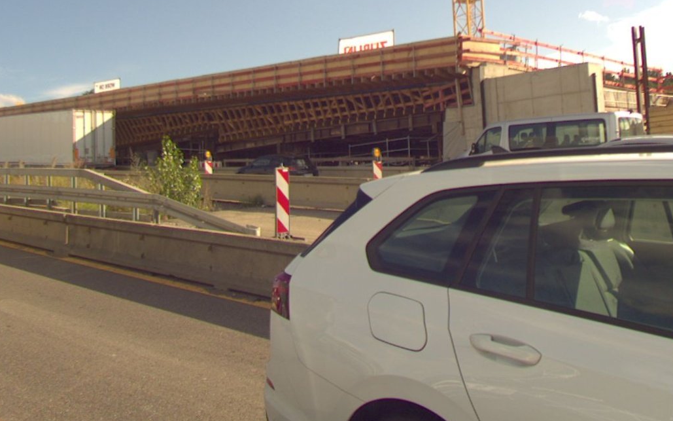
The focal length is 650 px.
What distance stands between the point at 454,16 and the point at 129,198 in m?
50.7

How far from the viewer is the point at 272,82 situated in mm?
34468

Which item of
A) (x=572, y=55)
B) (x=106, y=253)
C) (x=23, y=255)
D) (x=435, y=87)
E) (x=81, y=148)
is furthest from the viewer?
(x=81, y=148)

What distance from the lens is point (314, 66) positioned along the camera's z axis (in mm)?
32299

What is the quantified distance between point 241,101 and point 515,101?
1636 cm

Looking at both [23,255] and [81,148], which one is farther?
[81,148]

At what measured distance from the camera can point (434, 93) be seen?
93.6 feet

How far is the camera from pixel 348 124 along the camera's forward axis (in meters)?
34.0

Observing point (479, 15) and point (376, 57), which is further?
point (479, 15)

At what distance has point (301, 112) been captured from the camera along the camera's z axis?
119ft

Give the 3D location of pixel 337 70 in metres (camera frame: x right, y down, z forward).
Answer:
(0.07, -6.61, 31.19)

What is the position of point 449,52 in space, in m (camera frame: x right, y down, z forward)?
(4.82, -6.52, 27.02)

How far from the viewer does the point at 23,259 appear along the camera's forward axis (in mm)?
9960

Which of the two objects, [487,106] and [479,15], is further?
[479,15]

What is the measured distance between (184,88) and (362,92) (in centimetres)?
1311

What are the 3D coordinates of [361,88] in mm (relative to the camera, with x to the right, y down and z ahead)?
(1228, -5725, 31025)

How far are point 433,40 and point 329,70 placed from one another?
6.43m

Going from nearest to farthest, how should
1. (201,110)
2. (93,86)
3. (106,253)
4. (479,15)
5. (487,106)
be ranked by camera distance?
(106,253)
(487,106)
(201,110)
(93,86)
(479,15)

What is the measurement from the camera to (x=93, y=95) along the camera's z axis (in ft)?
154

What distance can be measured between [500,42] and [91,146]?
2319 cm

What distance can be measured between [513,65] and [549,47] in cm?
392

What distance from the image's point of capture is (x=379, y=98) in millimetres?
34112

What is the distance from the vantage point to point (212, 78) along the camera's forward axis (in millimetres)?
37937
